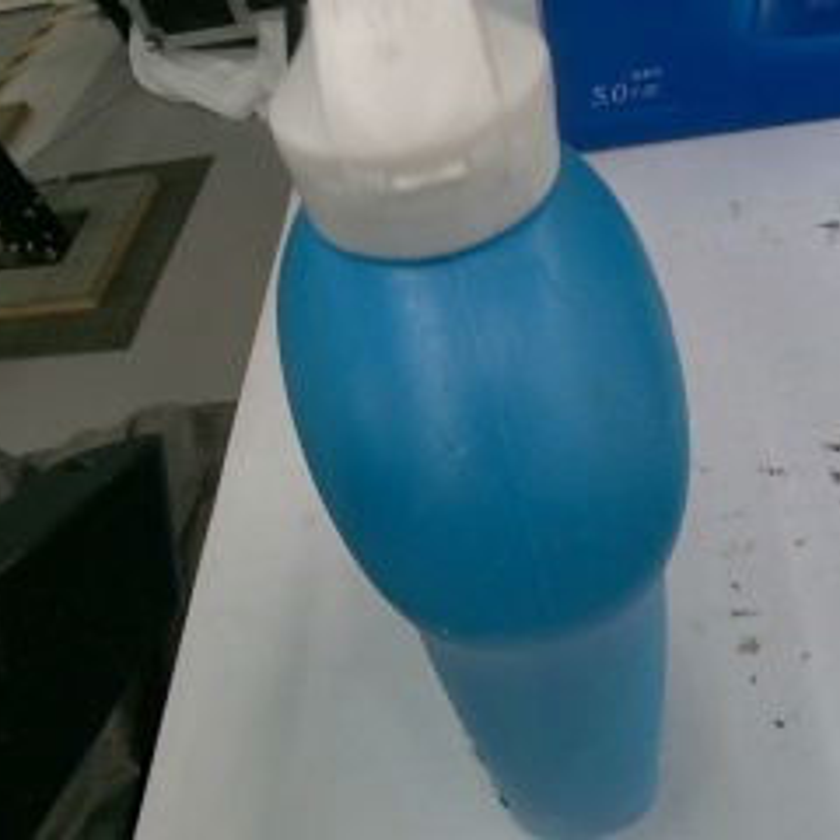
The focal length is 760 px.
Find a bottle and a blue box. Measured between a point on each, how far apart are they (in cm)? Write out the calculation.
Bottle: at (484, 376), depth ~ 8.6 cm
Blue box: at (677, 68), depth ~ 34.8 cm
Gap in the image plane ~ 18.5 cm
Depth gap = 34.8 - 8.6 = 26.2 cm
Distance = sqrt(gap in the image plane**2 + depth gap**2) = sqrt(18.5**2 + 26.2**2) = 32.1 cm
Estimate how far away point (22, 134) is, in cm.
191.3
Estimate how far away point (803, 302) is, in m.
0.298
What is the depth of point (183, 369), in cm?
128.7
